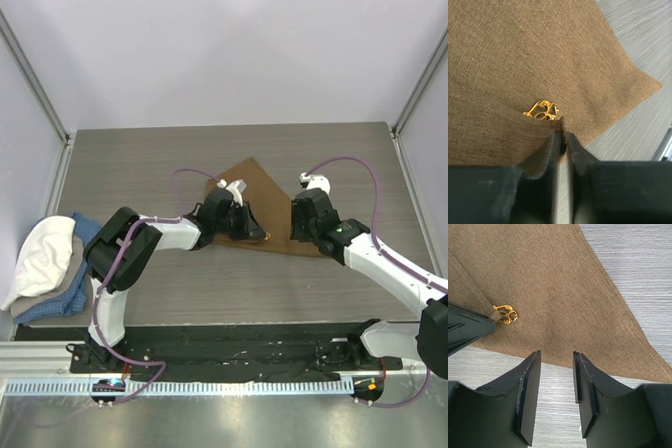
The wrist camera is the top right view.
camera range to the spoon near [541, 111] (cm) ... 16.5
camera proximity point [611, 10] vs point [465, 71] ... point [465, 71]
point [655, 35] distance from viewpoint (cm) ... 33.8
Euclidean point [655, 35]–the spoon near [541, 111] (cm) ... 30.0
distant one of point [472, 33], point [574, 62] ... point [574, 62]
